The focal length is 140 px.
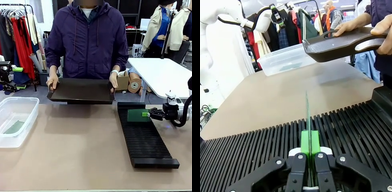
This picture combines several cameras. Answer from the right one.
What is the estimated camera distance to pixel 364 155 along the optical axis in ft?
0.548

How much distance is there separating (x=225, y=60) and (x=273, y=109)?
68.79 inches

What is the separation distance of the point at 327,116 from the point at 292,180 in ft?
0.676

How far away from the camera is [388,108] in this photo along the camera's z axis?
21.1 centimetres

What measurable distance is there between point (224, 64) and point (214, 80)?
1083 mm

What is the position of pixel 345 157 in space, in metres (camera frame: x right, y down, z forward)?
(0.036, 0.046, 0.095)

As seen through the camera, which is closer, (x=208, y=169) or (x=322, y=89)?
(x=208, y=169)

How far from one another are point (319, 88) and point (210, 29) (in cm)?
192.9

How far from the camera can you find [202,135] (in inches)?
14.97

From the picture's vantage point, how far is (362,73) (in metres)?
0.451

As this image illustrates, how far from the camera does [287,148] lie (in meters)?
0.221

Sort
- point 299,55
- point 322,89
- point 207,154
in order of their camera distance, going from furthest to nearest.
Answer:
point 299,55, point 322,89, point 207,154

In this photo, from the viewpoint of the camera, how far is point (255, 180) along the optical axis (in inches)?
3.04

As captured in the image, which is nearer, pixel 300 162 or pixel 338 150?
pixel 300 162

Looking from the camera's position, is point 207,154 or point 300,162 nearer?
point 300,162

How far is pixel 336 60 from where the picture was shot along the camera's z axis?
69.3 cm

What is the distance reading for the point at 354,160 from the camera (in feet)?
0.295

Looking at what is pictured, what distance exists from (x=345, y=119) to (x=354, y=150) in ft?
0.240

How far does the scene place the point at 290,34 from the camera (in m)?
1.748

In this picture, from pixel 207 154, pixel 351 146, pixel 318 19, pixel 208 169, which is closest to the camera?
pixel 351 146

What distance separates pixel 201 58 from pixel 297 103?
0.771 metres

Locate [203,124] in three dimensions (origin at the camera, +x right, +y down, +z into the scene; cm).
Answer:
(-57.8, 17.2, 76.0)

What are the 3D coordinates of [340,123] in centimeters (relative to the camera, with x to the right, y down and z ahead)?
(7.7, 4.8, 24.3)
